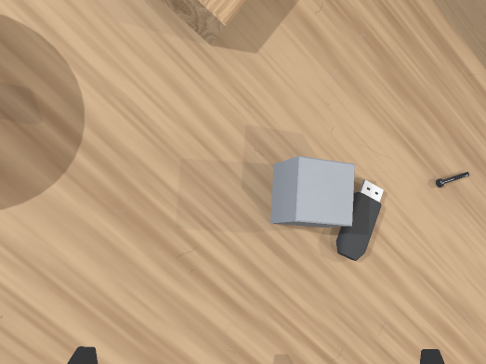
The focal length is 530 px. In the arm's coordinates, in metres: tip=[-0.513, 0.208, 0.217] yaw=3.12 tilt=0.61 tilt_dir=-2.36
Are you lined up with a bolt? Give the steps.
Bolt: pixel (441, 182)
Where the gripper would land if it went straight down: (162, 308)
Error right in the image ~ 0.172 m
Error up in the image ~ 0.073 m
Image right, in the arm's axes = (cos(yaw), sin(yaw)) = (cos(3.12), sin(3.12)) = (-1.000, 0.022)
Image up, in the arm's axes = (-sin(yaw), cos(yaw)) = (-0.022, -1.000)
Move = error right * image right + error up * image up = 0.172 * (-1.000, 0.022) + 0.073 * (-0.022, -1.000) = (-0.174, -0.069) m
Goal = tip + move = (-0.513, 0.208) + (-0.174, -0.069) = (-0.687, 0.139) m
Length of the move = sqrt((-0.174)**2 + (-0.069)**2) = 0.187 m
Lined up (within 0.02 m)? 0.187 >= 0.02, so no
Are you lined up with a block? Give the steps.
Block: pixel (312, 192)
Where the gripper would land if it went straight down: (162, 308)
Error right in the image ~ 0.066 m
Error up in the image ~ 0.058 m
Image right, in the arm's axes = (cos(yaw), sin(yaw)) = (cos(3.12), sin(3.12)) = (-1.000, 0.022)
Image up, in the arm's axes = (-sin(yaw), cos(yaw)) = (-0.022, -1.000)
Move = error right * image right + error up * image up = 0.066 * (-1.000, 0.022) + 0.058 * (-0.022, -1.000) = (-0.067, -0.057) m
Goal = tip + move = (-0.513, 0.208) + (-0.067, -0.057) = (-0.580, 0.151) m
Length of the move = sqrt((-0.067)**2 + (-0.057)**2) = 0.088 m
Lined up (within 0.02 m)? 0.088 >= 0.02, so no
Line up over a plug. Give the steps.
Plug: pixel (363, 222)
Where the gripper would land if it went straight down: (162, 308)
Error right in the image ~ 0.111 m
Error up in the image ~ 0.045 m
Image right, in the arm's axes = (cos(yaw), sin(yaw)) = (cos(3.12), sin(3.12)) = (-1.000, 0.022)
Image up, in the arm's axes = (-sin(yaw), cos(yaw)) = (-0.022, -1.000)
Move = error right * image right + error up * image up = 0.111 * (-1.000, 0.022) + 0.045 * (-0.022, -1.000) = (-0.112, -0.043) m
Goal = tip + move = (-0.513, 0.208) + (-0.112, -0.043) = (-0.625, 0.165) m
Length of the move = sqrt((-0.112)**2 + (-0.043)**2) = 0.120 m
Lined up before the move (within 0.02 m)? 0.120 >= 0.02, so no
